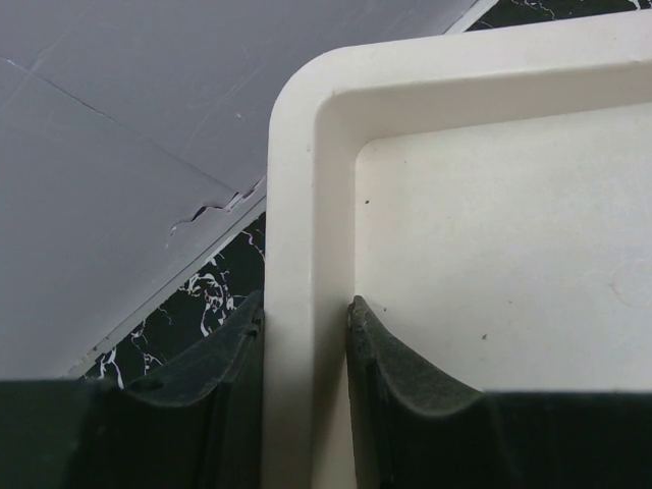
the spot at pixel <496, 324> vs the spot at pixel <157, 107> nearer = The spot at pixel <496, 324>.
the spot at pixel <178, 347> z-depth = 46.1 centimetres.
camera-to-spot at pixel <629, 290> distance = 12.6 centimetres.
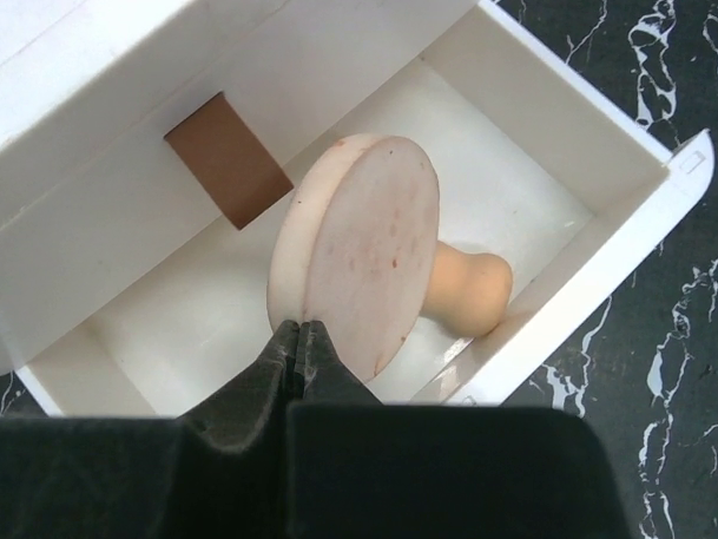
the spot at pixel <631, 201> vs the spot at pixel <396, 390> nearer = The spot at pixel <631, 201>.
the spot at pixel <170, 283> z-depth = 25.7 centimetres.
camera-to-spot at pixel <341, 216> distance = 14.1 centimetres.
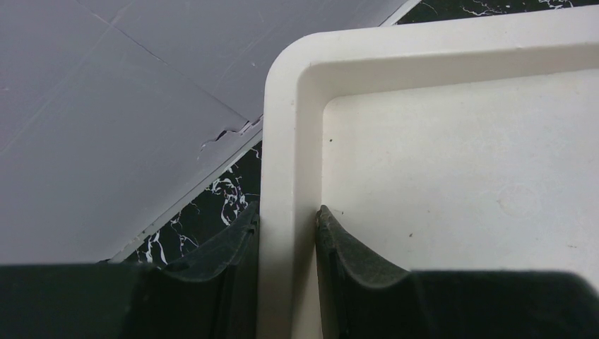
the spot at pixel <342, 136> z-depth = 15.1 centimetres.
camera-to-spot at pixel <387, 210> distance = 13.9 centimetres.
